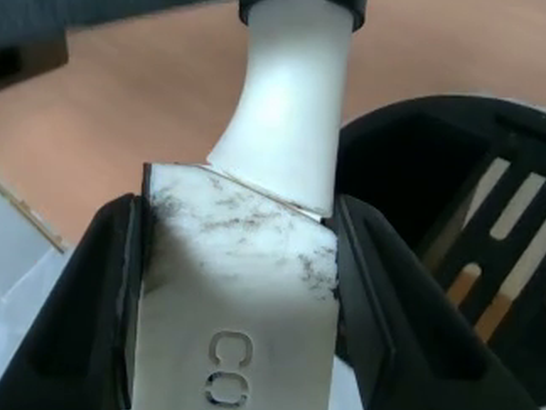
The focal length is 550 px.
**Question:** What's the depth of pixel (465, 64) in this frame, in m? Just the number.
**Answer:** 0.530

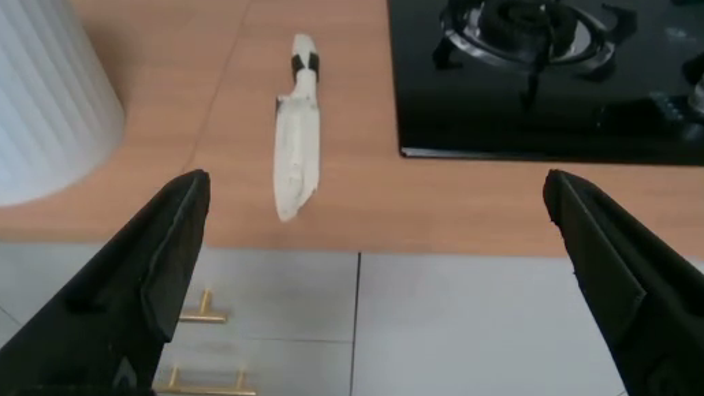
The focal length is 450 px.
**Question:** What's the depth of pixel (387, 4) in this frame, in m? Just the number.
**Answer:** 0.558

